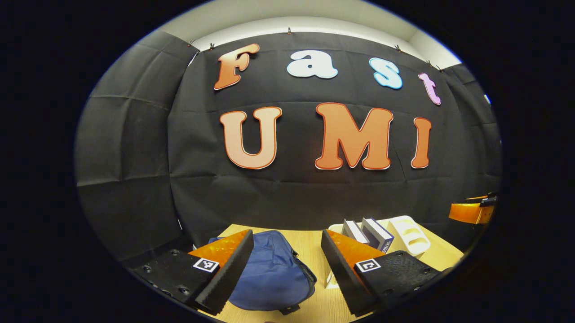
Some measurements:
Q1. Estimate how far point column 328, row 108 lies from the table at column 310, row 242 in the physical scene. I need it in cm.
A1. 72.1

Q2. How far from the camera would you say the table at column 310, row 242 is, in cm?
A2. 61.0

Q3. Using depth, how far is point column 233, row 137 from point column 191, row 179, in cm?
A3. 34.9

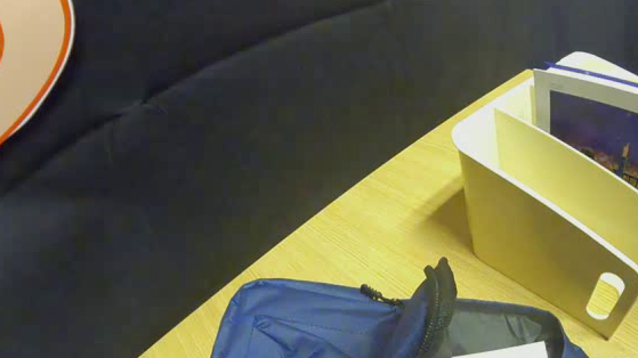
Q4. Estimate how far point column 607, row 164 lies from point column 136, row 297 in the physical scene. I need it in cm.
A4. 62.4

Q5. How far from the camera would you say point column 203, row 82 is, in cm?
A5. 37.9

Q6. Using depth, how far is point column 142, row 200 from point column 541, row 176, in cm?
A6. 46.6

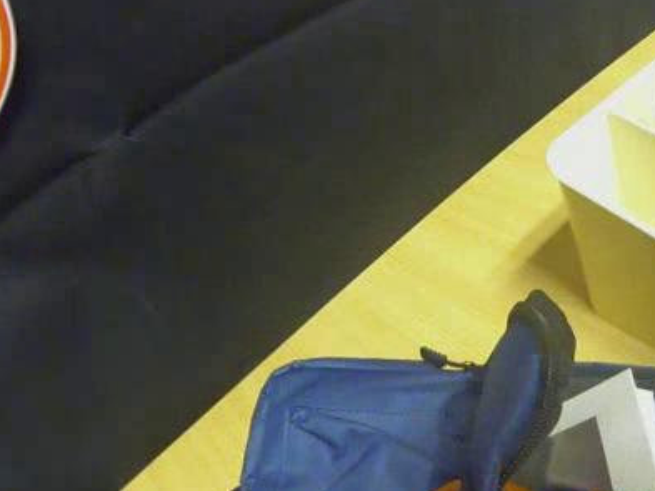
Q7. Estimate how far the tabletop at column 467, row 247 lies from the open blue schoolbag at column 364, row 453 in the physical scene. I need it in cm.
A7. 31.6

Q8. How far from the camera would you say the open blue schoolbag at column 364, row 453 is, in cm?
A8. 36.0

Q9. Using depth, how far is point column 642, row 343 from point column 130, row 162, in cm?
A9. 47.3

